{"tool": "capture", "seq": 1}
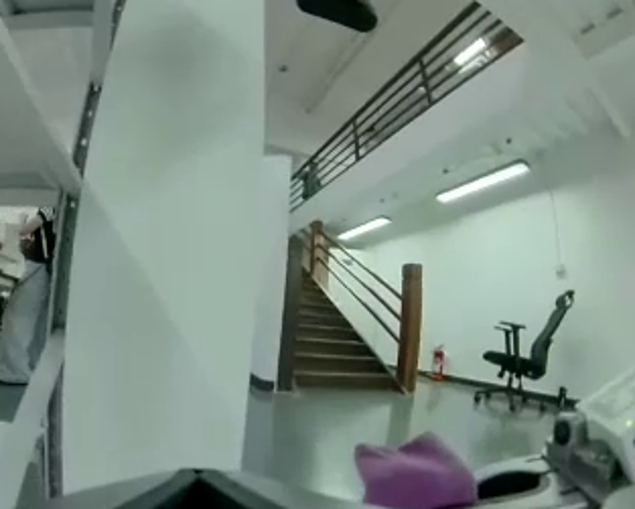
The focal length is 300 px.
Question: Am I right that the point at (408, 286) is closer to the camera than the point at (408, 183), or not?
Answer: Yes

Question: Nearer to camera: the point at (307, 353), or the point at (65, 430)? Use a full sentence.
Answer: Depth-wise, of the point at (307, 353) and the point at (65, 430), the nearer is the point at (65, 430).

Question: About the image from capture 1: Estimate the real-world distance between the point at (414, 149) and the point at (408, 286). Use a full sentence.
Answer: A string stretched from the point at (414, 149) to the point at (408, 286) would measure 1.47 meters.

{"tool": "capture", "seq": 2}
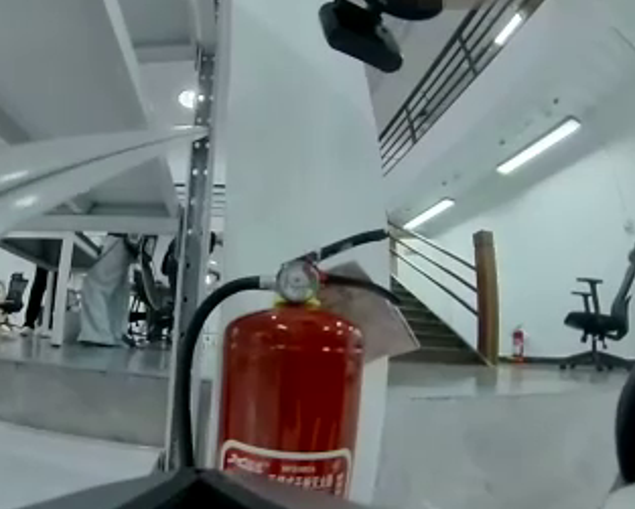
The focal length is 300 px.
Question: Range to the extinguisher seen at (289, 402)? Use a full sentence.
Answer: The depth at the extinguisher seen at (289, 402) is 0.21 meters.

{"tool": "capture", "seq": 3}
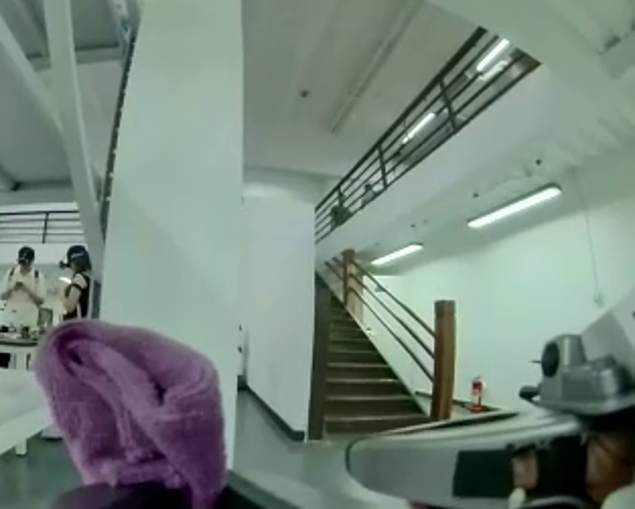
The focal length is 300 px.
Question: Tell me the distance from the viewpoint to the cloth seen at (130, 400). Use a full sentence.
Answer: The camera's distance to the cloth seen at (130, 400) comes out to 0.07 meters.

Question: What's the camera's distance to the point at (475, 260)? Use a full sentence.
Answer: The z-distance from the camera to the point at (475, 260) is 4.19 meters.

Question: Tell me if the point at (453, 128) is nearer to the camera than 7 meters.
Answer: Yes

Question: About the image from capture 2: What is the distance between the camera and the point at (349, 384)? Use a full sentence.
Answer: From where the picture was taken, the point at (349, 384) is about 0.24 meters away.

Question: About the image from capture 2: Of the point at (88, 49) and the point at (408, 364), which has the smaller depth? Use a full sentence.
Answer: Looking at the point at (88, 49) and the point at (408, 364), the camera sits closer to the point at (88, 49).

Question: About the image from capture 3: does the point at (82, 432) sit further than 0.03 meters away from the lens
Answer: Yes

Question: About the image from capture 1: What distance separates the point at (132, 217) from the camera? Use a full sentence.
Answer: Measured from the camera, the point at (132, 217) is 0.28 meters away.

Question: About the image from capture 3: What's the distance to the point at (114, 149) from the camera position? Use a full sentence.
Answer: The distance between the lens and the point at (114, 149) is 0.45 meters.

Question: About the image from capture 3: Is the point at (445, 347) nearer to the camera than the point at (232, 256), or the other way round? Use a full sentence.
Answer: Of the two, the point at (232, 256) and the point at (445, 347), the one nearest the camera is the point at (232, 256).

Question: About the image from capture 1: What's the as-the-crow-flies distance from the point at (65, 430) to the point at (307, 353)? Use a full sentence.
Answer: As the crow flies, the point at (65, 430) to the point at (307, 353) is 2.74 meters.

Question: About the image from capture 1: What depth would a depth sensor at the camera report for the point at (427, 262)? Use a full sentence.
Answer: The picture puts the point at (427, 262) at a depth of 4.55 meters.

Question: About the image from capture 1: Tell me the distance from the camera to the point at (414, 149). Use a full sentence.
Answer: The range from the camera to the point at (414, 149) is 3.47 meters.

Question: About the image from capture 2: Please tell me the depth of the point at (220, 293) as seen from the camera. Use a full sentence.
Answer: Along the camera's viewing axis, the point at (220, 293) is 0.28 meters out.

